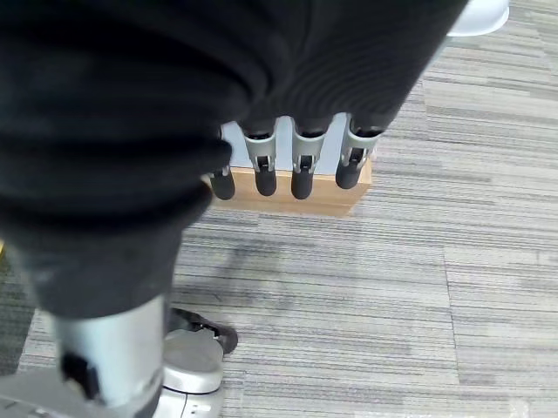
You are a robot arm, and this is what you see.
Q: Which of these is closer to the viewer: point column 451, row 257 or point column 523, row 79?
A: point column 451, row 257
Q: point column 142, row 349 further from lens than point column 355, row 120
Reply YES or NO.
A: YES
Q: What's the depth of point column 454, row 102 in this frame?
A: 828 millimetres
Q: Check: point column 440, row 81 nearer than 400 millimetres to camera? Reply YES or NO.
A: NO
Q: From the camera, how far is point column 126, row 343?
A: 137 millimetres
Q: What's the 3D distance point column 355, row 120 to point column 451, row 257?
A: 737 millimetres
